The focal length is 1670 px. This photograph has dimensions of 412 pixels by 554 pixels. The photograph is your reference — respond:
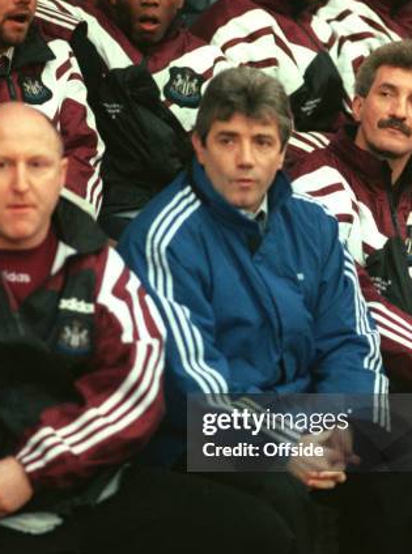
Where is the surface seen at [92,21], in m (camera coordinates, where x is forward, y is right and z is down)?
(5.30, -0.36, -0.81)

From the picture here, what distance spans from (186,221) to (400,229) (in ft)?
3.10

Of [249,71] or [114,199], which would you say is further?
[114,199]

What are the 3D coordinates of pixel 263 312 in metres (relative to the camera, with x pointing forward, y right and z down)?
(4.03, 0.14, 0.09)

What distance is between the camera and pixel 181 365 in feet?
12.5

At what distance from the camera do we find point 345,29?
19.5 feet

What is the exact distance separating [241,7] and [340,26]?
0.45m

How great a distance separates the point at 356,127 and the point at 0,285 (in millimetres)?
1636

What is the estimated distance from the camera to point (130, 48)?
525 centimetres

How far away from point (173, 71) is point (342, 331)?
56.1 inches

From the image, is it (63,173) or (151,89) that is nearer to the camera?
(63,173)

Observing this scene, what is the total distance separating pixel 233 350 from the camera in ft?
13.1

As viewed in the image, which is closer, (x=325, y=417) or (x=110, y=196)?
(x=325, y=417)

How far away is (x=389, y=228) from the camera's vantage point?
186 inches

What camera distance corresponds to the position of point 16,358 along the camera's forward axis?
3.52 m

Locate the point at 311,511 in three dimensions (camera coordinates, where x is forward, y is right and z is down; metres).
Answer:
(4.13, 0.26, 0.58)

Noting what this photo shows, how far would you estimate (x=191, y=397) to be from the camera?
380 cm

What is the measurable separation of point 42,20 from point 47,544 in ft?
7.29

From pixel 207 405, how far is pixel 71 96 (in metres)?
1.44

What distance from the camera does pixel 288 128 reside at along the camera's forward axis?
417cm

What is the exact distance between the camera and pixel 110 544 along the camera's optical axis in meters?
3.53
